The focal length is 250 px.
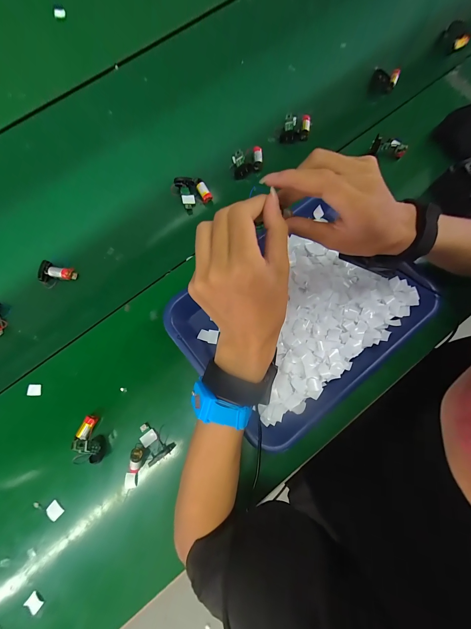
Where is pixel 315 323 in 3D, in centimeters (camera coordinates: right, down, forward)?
(11.9, 1.3, 37.1)

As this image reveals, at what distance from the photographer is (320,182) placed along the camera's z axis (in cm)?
19.0

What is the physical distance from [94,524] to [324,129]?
3.323ft

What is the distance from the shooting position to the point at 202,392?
9.22 inches

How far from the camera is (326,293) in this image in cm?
37.3

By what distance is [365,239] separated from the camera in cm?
22.6

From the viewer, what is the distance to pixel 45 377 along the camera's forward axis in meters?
0.37

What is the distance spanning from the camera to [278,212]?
0.653 feet

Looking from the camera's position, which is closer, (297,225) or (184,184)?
(297,225)

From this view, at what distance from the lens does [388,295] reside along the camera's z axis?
1.240ft

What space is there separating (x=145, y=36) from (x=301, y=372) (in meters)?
0.66

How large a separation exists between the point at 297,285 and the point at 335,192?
0.19 m

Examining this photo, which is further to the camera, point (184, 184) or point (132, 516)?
point (184, 184)

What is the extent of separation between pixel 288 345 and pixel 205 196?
279mm

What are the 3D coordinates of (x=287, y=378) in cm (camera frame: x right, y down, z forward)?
(7.3, 8.9, 35.1)

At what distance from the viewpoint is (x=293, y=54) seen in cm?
43.5

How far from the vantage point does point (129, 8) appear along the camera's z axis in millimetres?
429

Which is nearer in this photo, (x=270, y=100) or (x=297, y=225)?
(x=297, y=225)

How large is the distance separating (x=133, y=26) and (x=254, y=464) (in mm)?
759

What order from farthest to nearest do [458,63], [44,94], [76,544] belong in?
[44,94], [458,63], [76,544]

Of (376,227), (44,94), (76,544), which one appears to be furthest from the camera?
(44,94)

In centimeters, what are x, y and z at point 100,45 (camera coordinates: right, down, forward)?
(-27.9, -55.5, 51.6)

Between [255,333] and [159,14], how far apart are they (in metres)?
0.56
